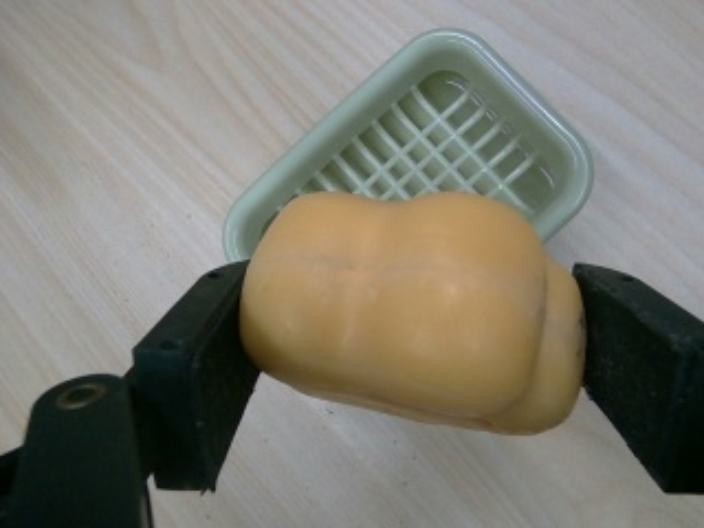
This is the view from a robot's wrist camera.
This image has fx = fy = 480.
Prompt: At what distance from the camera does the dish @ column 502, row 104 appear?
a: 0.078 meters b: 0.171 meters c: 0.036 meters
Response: b

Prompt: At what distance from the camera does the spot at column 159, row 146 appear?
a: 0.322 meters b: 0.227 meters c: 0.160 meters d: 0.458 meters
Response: b

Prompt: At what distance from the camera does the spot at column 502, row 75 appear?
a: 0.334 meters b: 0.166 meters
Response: b

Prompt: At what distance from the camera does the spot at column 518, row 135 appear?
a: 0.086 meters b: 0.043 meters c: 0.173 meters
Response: c

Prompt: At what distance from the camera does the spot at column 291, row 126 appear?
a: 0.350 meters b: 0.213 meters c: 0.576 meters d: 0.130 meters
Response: b

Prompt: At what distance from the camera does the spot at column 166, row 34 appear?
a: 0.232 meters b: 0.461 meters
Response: a

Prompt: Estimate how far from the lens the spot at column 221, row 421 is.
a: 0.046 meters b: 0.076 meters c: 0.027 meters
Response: b

